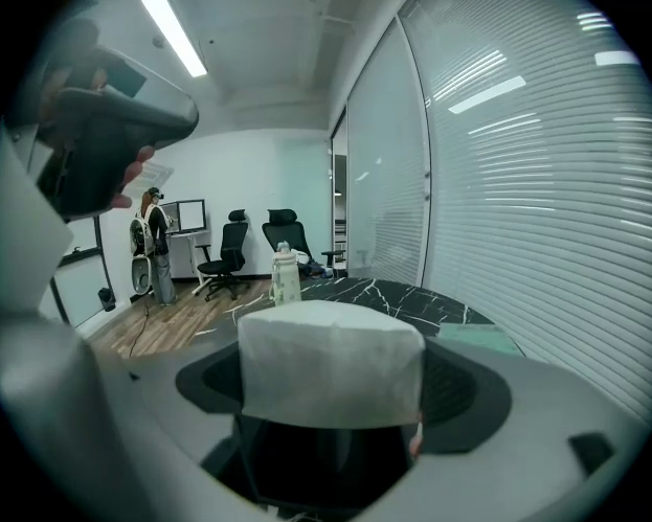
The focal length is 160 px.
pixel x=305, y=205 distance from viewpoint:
2561 mm.
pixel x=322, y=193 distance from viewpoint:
2550 mm.
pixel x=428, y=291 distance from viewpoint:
533 mm.
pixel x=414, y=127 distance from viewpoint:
544 mm.
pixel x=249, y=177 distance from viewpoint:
2280 mm.
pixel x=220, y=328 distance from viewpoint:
353 mm.
